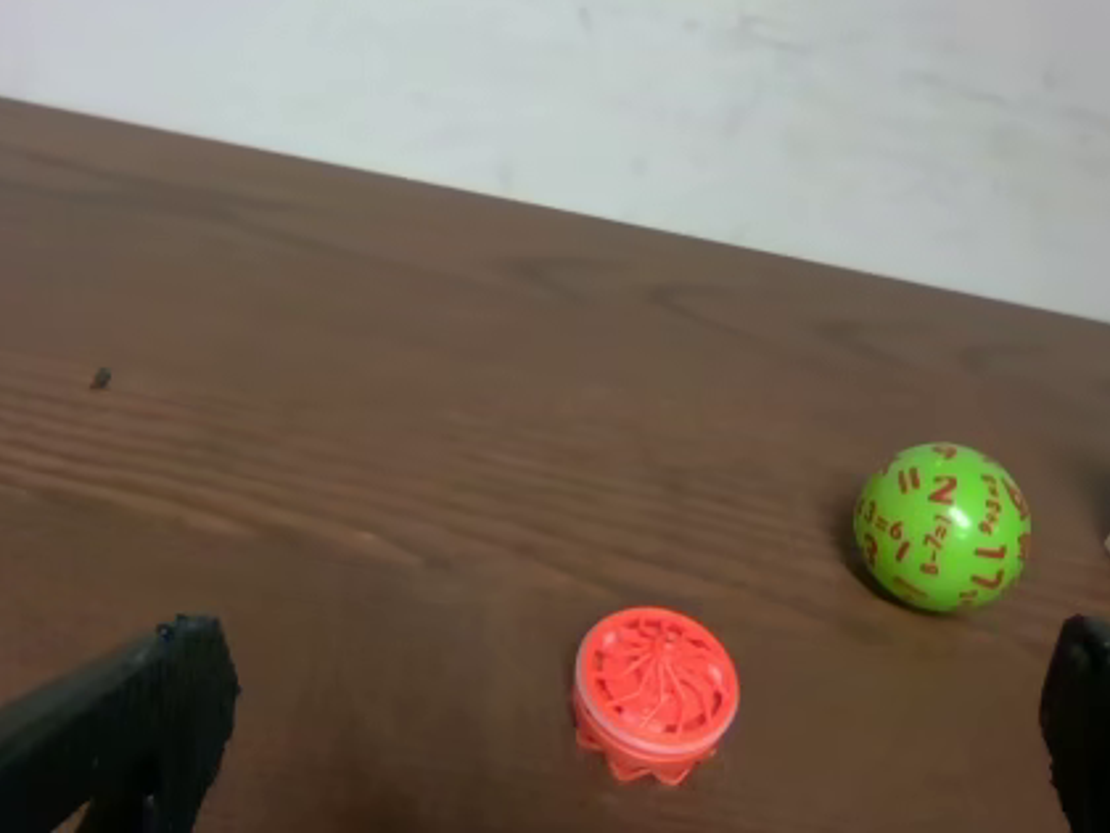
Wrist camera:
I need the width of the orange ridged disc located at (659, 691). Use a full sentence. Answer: A grasp on the orange ridged disc located at (659, 691) requires a jaw opening of about 5.2 cm.
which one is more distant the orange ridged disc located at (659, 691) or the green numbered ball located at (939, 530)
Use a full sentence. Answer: Between the orange ridged disc located at (659, 691) and the green numbered ball located at (939, 530), the object deeper in the scene is the green numbered ball.
